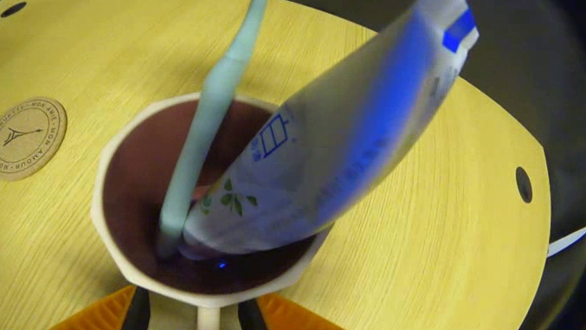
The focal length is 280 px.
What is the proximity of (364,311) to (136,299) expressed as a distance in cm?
14.4

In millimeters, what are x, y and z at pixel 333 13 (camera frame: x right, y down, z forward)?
(73, -220, 320)

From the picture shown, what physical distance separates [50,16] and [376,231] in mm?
488

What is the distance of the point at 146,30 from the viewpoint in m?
0.237

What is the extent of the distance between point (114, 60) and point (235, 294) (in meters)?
0.257

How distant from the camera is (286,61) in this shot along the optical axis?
25.2 cm

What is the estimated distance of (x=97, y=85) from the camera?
0.190 metres

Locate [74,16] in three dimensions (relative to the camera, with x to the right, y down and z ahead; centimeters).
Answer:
(-26.3, -23.2, 23.3)

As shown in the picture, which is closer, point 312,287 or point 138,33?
point 312,287

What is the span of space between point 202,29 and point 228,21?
3.5cm

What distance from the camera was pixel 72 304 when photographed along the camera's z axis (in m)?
0.111

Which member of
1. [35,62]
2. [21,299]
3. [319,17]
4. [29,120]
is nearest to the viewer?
[21,299]

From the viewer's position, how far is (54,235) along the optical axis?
12.7 centimetres

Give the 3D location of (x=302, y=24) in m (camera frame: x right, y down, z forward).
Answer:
(0.025, -0.182, 0.292)

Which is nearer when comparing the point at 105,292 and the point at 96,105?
the point at 105,292

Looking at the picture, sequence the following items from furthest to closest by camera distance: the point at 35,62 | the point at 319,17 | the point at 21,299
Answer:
the point at 319,17 → the point at 35,62 → the point at 21,299

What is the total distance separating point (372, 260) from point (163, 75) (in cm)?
23.5

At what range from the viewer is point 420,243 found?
197mm

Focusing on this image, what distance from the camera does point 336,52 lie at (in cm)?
27.8

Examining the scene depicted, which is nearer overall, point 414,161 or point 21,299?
point 21,299

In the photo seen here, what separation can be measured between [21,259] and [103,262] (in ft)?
0.221

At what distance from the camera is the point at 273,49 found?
0.843 ft

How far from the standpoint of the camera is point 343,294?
164mm
